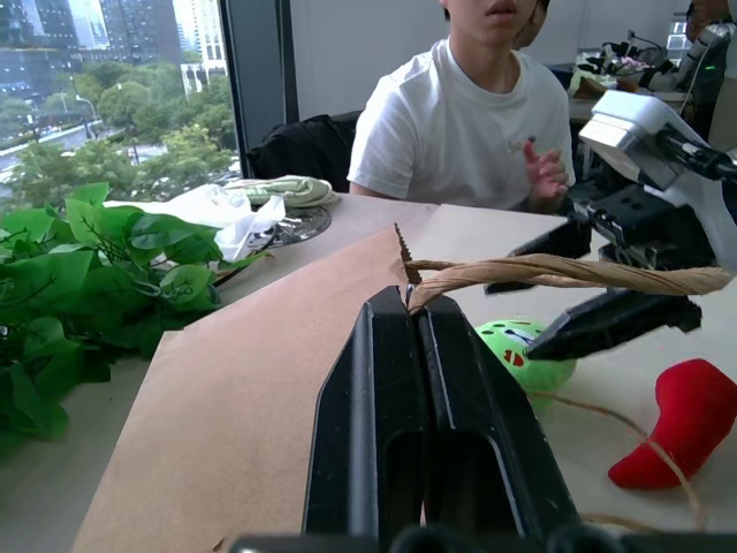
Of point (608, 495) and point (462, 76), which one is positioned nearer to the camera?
point (608, 495)

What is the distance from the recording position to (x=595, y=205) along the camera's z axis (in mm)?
238

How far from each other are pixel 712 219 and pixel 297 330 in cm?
19.2

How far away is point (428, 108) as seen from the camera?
2.710 ft

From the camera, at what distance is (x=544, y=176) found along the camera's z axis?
0.859 m

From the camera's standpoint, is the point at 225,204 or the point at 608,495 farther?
the point at 225,204

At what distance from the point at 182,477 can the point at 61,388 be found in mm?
302

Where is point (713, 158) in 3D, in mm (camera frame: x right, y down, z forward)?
(144, -50, 185)

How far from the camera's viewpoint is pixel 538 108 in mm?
862

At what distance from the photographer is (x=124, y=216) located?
417 millimetres

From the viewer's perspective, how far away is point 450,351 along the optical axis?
0.228 feet

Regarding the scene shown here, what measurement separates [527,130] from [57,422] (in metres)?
0.849

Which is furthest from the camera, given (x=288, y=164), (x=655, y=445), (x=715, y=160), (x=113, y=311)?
(x=288, y=164)

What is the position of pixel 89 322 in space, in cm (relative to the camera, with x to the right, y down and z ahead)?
(-23.7, 3.6, 38.6)

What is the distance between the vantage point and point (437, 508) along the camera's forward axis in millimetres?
66

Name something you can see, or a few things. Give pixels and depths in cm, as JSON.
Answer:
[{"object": "person", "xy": [461, 103], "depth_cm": 83.0}]

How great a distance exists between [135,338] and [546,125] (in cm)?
80.5

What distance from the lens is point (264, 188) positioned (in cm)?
65.1
